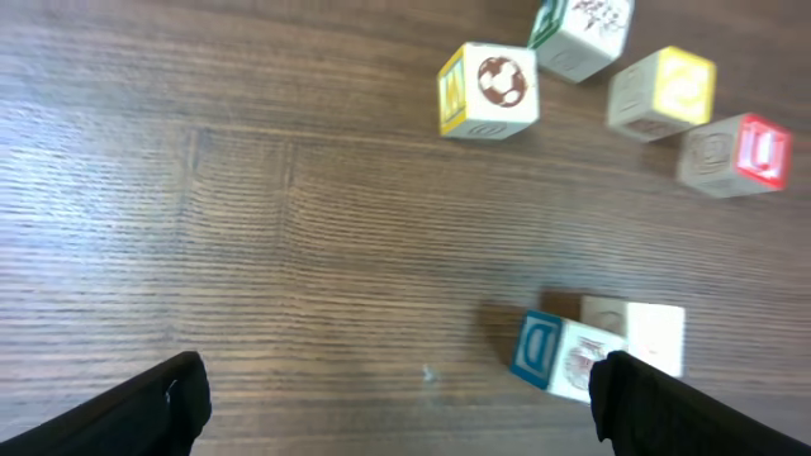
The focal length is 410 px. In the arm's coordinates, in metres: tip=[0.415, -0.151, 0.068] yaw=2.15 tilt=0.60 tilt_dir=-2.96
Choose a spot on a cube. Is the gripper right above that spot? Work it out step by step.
Cube: at (488, 75)
Spot straight below the gripper: (355, 326)
Error right in the image ≈ 0.045 m
Error up in the image ≈ 0.097 m
Image right, in the arm's axes = (cos(yaw), sin(yaw)) = (cos(2.15), sin(2.15)) = (-0.547, 0.837)
Image up, in the arm's axes = (-sin(yaw), cos(yaw)) = (-0.837, -0.547)
Move = error right × image right + error up × image up = 0.045 × (-0.547, 0.837) + 0.097 × (-0.837, -0.547) = (-0.106, -0.015) m
Target = tip + move = (0.415, -0.151) + (-0.106, -0.015) = (0.309, -0.166) m
Distance to move = √((-0.106)² + (-0.015)²) = 0.107 m
Lined up (within 0.02 m)? 0.107 ≥ 0.02, so no
